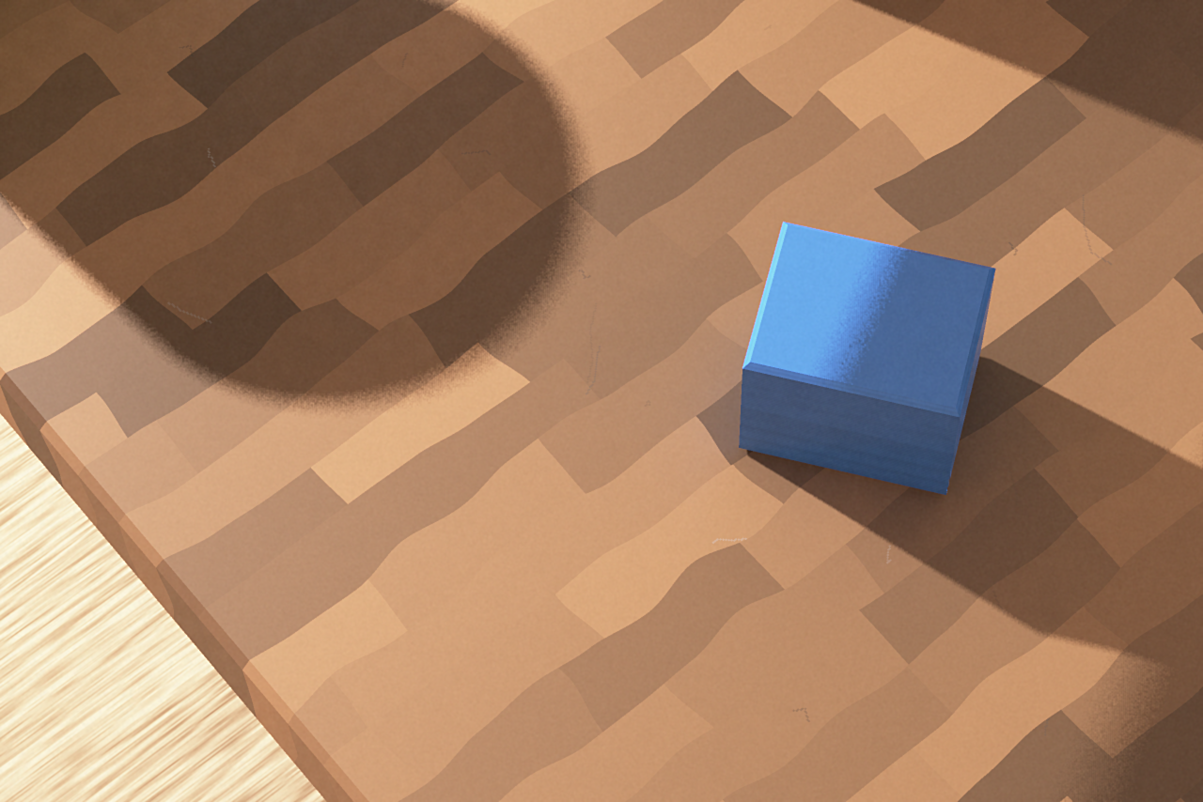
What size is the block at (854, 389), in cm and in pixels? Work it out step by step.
Physical span ≈ 4.8 cm
Edge pixels: (836, 470), (887, 244)
Span in pixels = √((887 - 836)² + (470 - 244)²) = 232 px
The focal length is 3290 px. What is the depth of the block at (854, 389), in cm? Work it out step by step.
Depth = focal length × physical span / span in pixels = 3290 × 4.8 / 232 = 68.1 cm
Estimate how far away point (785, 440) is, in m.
0.666
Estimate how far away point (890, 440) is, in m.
0.654
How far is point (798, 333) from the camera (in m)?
0.645
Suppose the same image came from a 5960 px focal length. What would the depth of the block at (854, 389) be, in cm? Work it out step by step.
Depth = focal length × physical span / span in pixels = 5960 × 4.8 / 232 = 123.3 cm
